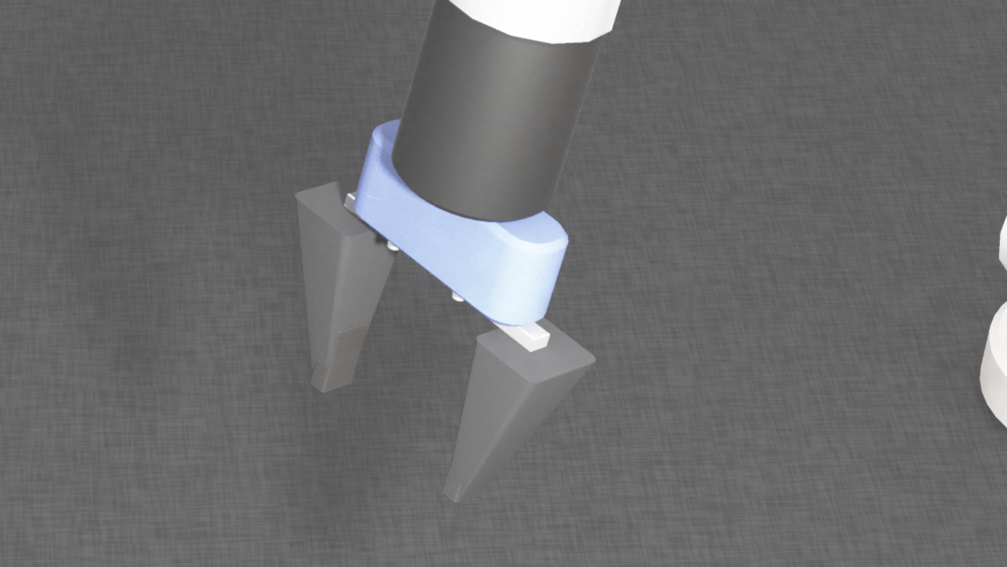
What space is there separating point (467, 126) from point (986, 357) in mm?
614

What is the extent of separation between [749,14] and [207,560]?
1.795ft

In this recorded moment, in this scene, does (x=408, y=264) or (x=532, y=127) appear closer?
(x=532, y=127)

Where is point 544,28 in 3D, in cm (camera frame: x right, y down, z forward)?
(1.4, -8.4, 112.8)

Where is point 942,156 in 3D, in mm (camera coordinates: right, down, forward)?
(240, -69, 1868)

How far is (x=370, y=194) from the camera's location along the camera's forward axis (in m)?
1.212

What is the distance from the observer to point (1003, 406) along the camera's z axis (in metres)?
1.689

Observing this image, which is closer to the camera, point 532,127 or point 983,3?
point 532,127

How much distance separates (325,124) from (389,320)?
0.164 m

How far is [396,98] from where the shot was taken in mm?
1865

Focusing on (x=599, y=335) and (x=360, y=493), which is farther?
(x=599, y=335)

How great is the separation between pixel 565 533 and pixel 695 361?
14.7 centimetres

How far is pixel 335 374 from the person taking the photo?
4.146 feet

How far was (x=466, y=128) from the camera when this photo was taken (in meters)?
1.153

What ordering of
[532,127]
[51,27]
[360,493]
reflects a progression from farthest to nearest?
[51,27]
[360,493]
[532,127]

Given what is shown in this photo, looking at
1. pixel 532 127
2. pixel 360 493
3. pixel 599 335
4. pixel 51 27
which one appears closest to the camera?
pixel 532 127

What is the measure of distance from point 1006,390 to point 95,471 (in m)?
0.446

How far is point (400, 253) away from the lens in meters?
1.762

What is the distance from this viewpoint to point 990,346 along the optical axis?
5.566ft

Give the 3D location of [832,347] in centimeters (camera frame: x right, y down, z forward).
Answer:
(16.7, 3.2, 173.4)

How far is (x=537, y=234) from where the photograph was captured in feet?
3.859

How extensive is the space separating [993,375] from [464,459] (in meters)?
0.541

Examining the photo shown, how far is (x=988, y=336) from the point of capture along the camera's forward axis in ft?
5.607
